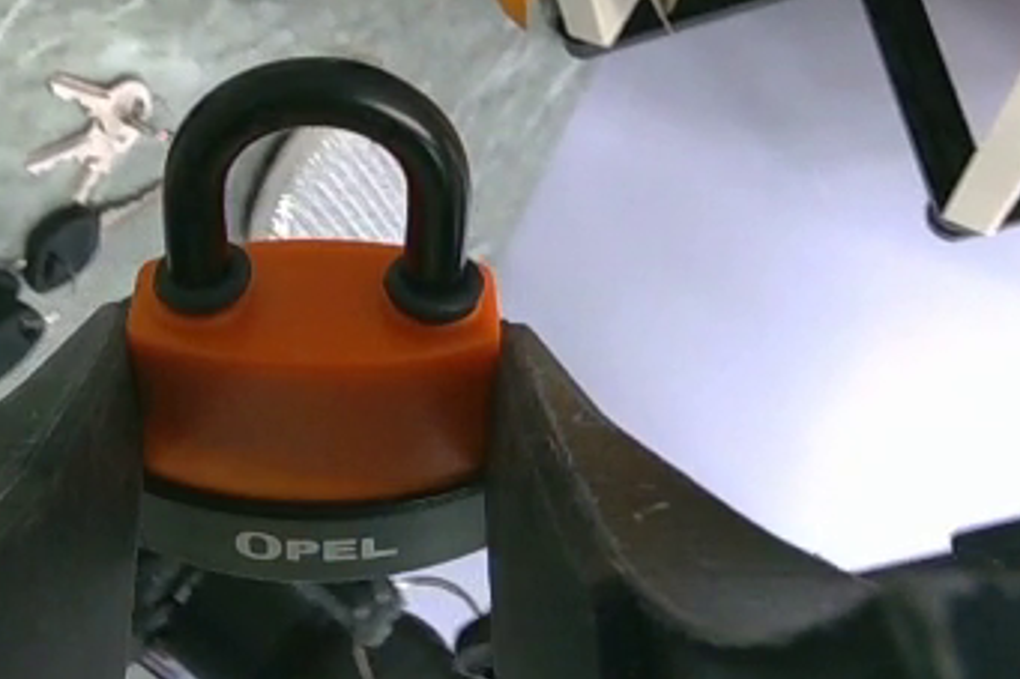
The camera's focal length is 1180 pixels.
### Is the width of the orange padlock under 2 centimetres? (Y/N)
N

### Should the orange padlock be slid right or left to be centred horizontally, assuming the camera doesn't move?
Right

